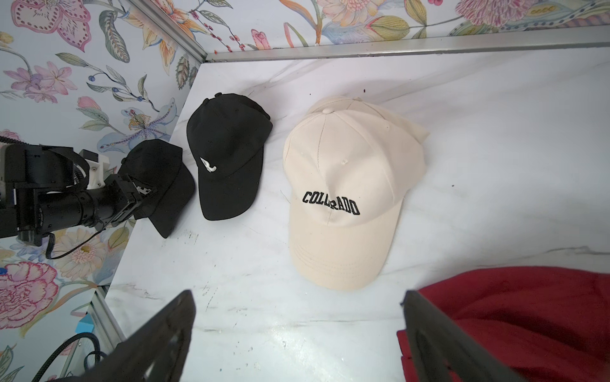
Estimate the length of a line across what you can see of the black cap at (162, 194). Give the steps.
Physical size ≈ 20.9 cm
Edges: (143, 141), (174, 227)
Apparent size = √((174 − 143)² + (227 − 141)²) = 91 px
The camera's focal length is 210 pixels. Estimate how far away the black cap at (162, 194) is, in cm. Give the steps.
Depth = focal length × physical size ÷ apparent size = 210 × 20.9 ÷ 91 = 48.2 cm
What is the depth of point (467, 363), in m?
0.062
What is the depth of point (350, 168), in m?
0.250
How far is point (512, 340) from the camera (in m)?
0.152
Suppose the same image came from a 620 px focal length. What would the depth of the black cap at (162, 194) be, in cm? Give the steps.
Depth = focal length × physical size ÷ apparent size = 620 × 20.9 ÷ 91 = 142.4 cm
